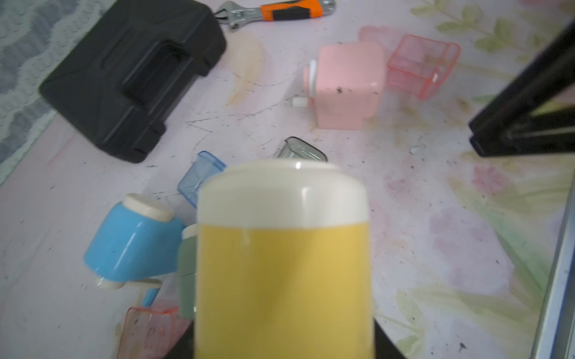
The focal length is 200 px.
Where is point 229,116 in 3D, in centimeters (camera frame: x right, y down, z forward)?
(-8.0, -8.0, 30.0)

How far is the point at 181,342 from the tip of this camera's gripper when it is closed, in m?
0.048

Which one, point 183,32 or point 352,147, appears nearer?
point 352,147

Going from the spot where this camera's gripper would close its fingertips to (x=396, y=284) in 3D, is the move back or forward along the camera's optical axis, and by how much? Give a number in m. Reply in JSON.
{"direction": "forward", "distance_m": 0.104}

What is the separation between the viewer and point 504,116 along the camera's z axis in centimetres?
11.9

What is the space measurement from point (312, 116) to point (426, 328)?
0.242 meters

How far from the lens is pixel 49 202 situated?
0.323 meters

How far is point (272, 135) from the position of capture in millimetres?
276

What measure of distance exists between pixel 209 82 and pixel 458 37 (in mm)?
355

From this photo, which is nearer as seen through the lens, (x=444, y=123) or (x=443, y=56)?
(x=444, y=123)

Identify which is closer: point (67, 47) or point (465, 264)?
point (465, 264)

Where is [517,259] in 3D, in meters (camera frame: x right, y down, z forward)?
(0.216, 0.074, 0.186)

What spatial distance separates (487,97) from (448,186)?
11.4 centimetres

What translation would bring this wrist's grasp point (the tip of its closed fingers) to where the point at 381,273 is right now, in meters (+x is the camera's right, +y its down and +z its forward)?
(0.099, 0.044, 0.109)

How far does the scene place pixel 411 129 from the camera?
24.0 centimetres

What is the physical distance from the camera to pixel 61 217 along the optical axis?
30.9cm

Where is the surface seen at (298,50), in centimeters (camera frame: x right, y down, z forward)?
(2.3, -17.8, 30.9)

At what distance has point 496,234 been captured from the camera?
19.4cm

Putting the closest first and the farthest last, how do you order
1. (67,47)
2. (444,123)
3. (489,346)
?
(489,346), (444,123), (67,47)

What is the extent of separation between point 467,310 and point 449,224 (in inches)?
2.80

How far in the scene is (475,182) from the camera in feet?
0.692

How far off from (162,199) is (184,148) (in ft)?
0.243

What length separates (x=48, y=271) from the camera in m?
0.285

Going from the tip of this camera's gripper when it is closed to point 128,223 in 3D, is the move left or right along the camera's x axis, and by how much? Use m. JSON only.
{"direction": "left", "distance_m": 0.143}

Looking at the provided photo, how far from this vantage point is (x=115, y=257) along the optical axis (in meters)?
0.178

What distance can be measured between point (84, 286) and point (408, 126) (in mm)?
457

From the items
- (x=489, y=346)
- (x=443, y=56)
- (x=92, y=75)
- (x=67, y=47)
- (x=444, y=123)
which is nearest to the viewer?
(x=489, y=346)
